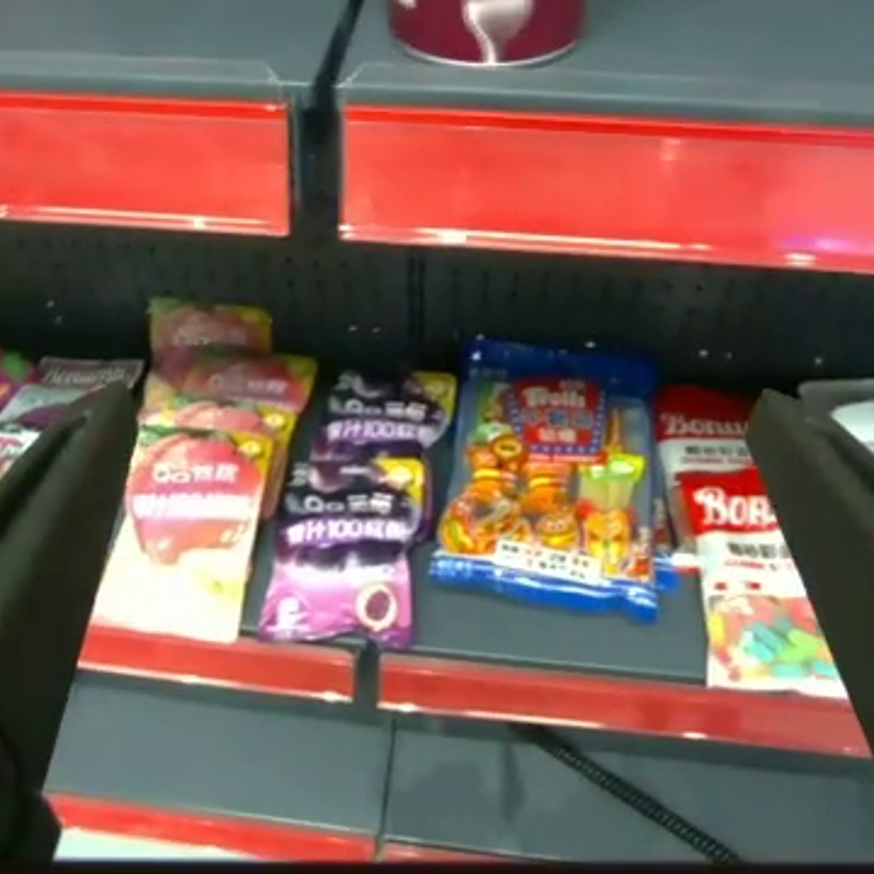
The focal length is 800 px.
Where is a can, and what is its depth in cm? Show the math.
Position in the image: (440, 37)
Edge pixels: (394, 33), (579, 33)
Size in the image = 579 − 394 = 185 px
Physical size ≈ 5.8 cm
Distance from the camera = focal length × physical size / size in the image = 800 × 5.8 / 185 = 25.1 cm
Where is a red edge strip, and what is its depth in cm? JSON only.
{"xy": [282, 668], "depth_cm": 56.2}
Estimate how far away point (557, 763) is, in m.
0.876
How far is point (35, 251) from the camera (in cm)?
68.3
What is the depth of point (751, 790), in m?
0.857
